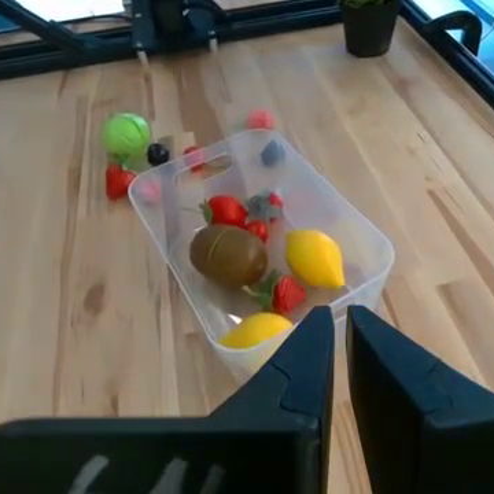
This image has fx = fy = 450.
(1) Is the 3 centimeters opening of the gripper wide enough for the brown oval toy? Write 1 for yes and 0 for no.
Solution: 0
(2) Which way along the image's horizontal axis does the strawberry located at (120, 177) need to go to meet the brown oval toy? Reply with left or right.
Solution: right
